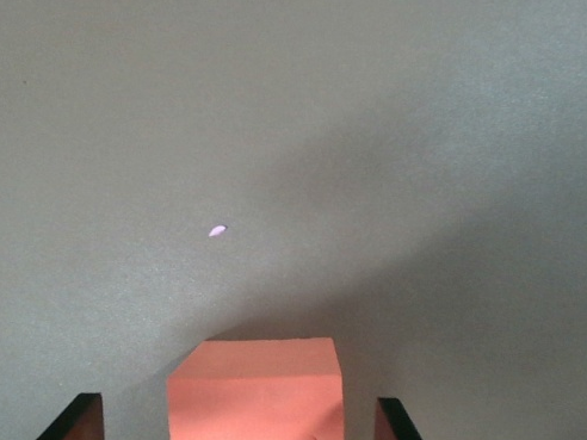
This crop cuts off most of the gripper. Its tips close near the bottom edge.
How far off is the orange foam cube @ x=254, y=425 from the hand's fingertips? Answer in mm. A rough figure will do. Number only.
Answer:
6
